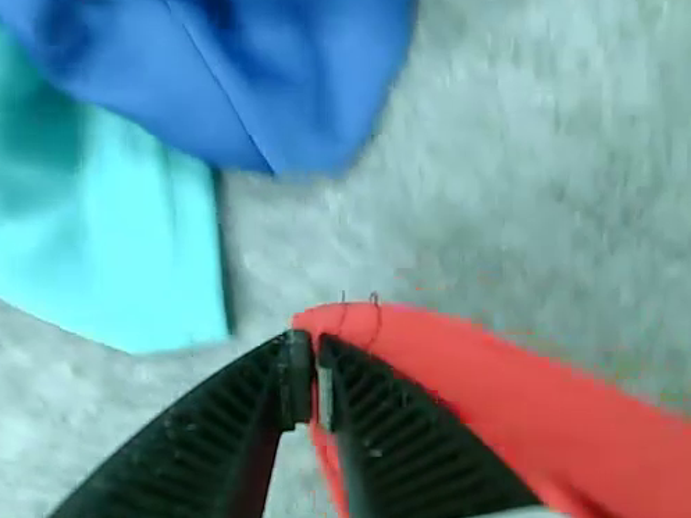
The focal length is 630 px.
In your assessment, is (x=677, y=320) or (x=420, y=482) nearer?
(x=420, y=482)

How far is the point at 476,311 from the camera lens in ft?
0.61

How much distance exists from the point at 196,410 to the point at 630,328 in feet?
0.45

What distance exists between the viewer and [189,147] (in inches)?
5.94

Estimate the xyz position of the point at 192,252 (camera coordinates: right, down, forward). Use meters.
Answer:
(-0.042, -0.002, 0.173)

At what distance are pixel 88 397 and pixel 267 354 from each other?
8.5cm

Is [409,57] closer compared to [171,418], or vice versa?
[171,418]

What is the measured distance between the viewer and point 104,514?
0.08 m

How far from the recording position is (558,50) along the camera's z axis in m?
0.18

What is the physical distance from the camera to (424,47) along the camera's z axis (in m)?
0.17

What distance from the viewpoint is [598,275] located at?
0.18m

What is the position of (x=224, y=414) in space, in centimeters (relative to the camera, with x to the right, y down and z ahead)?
(-2.0, 2.5, 10.4)

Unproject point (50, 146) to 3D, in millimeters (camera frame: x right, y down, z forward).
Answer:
(-75, -29, 159)

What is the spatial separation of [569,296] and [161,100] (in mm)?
124

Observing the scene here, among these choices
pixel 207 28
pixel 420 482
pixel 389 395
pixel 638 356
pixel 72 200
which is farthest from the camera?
pixel 638 356

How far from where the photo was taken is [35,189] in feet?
0.53

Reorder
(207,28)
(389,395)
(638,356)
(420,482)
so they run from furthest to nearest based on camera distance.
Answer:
(638,356) > (207,28) > (389,395) > (420,482)

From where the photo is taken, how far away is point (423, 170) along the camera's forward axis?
0.18m

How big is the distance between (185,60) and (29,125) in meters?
0.04

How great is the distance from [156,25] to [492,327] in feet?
0.40

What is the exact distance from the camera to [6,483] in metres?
0.18

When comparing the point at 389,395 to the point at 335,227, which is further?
the point at 335,227

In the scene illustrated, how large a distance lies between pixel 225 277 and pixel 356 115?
5.8 cm
